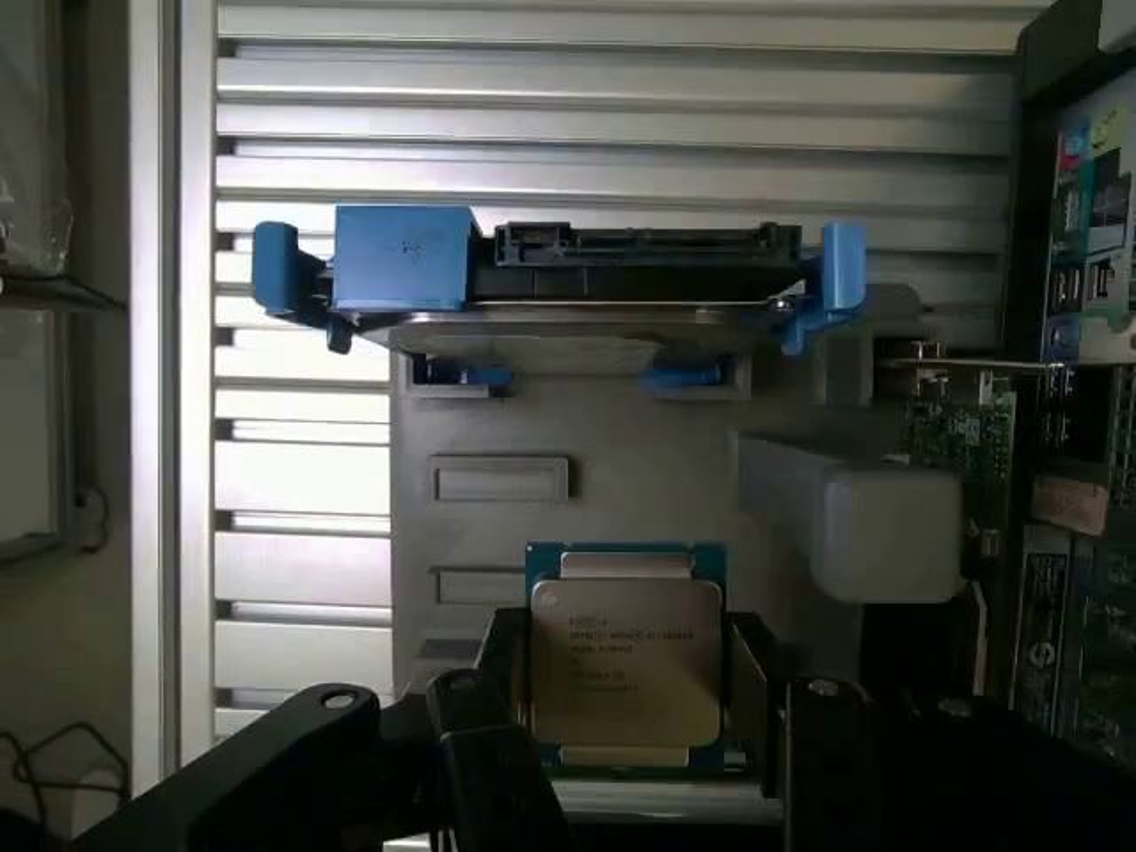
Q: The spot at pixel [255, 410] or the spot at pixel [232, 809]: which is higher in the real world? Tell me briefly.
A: It's the spot at pixel [232, 809].
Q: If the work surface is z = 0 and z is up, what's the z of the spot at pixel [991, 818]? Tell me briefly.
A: It's 0.210 m up.
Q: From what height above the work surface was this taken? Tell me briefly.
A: It's 0.294 m up.
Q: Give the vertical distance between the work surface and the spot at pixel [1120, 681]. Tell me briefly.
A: It's 0.044 m up.
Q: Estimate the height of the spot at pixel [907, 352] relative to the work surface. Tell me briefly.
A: It's 0.052 m up.
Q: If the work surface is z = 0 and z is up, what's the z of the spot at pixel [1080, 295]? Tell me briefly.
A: Its height is 0.039 m.
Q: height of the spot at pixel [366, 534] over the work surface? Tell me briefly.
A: It's 0.000 m up.
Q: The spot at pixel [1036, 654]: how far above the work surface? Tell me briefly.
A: Its height is 0.019 m.
